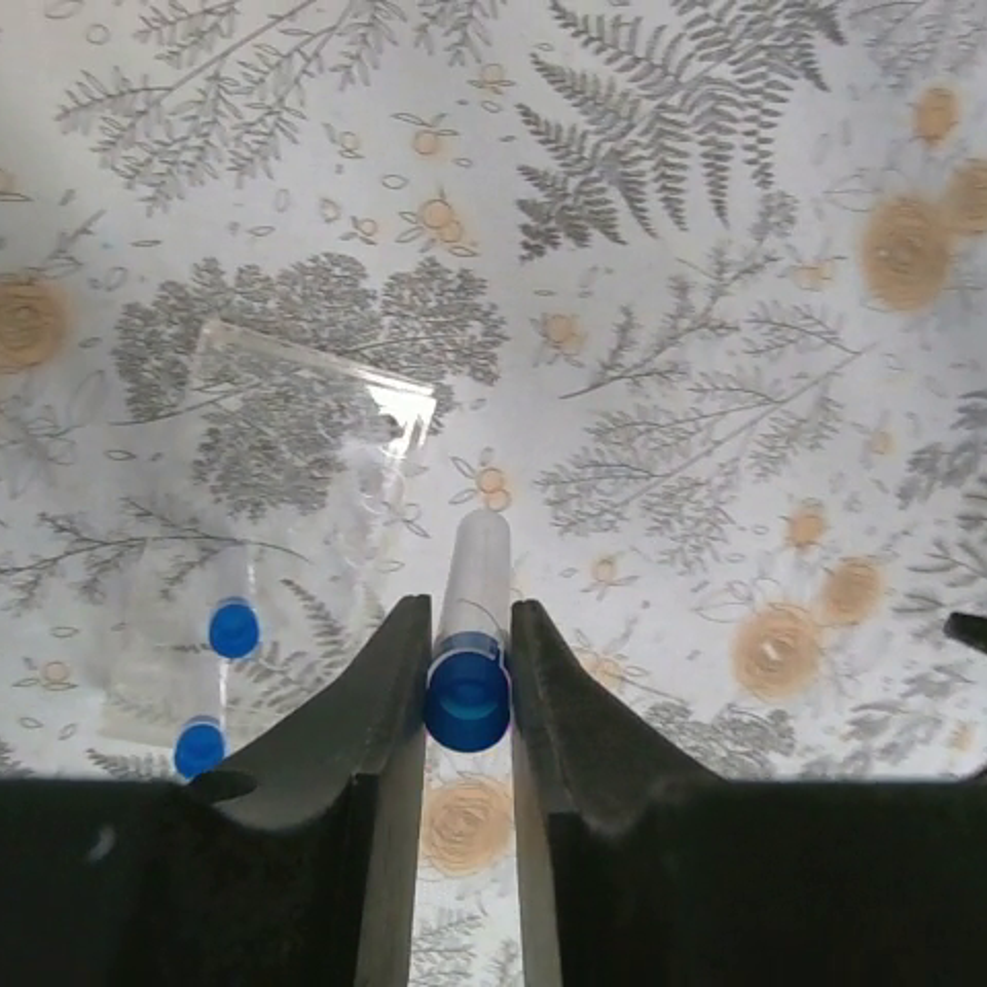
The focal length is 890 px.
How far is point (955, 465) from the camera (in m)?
0.381
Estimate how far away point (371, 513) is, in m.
0.317
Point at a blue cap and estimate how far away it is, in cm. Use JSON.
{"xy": [465, 683], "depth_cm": 12.6}
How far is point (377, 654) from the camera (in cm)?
11.4
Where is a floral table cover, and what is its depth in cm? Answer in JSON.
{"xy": [733, 235], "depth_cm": 33.9}
